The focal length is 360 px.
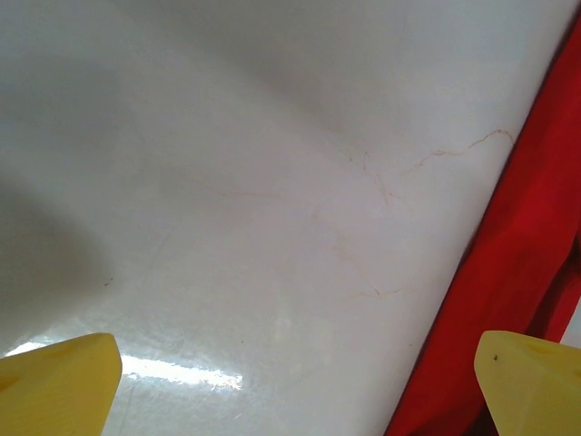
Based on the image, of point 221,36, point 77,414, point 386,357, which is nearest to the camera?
point 77,414

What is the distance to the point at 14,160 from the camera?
0.291 feet

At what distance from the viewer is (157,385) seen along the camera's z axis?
126mm

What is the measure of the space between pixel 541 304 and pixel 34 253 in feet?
0.93

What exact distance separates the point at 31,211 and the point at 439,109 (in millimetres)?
162

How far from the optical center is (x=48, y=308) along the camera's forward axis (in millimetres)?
101

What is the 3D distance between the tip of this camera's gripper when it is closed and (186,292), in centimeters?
4.8

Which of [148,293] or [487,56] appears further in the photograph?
[487,56]

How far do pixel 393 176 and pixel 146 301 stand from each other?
4.42 inches

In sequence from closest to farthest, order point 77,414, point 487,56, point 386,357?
point 77,414, point 487,56, point 386,357

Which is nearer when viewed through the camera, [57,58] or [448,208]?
[57,58]

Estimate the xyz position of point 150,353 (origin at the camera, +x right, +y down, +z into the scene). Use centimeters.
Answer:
(-4.8, 4.7, 12.1)

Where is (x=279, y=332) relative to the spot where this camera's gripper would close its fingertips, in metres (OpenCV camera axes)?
(-0.007, 0.013, 0.055)

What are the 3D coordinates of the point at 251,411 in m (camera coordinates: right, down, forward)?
(-0.017, 0.083, 0.152)

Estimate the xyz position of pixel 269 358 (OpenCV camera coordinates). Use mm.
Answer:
(-9, 59, 150)

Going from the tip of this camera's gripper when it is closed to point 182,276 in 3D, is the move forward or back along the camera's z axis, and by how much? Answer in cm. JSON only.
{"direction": "forward", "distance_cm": 2.6}

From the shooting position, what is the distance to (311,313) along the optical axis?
0.510 ft

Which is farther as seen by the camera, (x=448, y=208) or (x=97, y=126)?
(x=448, y=208)

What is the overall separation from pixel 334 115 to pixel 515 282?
16.4 centimetres

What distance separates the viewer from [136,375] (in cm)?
12.1

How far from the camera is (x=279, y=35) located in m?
0.12

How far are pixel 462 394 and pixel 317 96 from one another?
197 millimetres

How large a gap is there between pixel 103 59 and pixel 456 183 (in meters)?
0.17

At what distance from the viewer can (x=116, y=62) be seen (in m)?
0.09

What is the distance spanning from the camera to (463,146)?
0.18 meters

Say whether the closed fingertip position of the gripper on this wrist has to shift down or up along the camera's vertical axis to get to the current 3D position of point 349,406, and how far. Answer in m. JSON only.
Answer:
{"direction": "down", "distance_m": 0.065}

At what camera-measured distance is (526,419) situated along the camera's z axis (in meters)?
0.07
